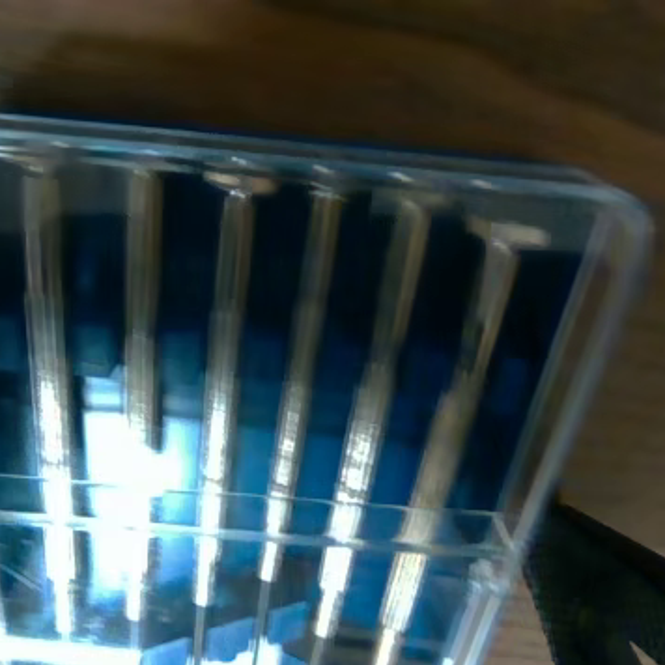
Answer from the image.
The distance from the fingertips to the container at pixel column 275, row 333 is 4.1 cm.
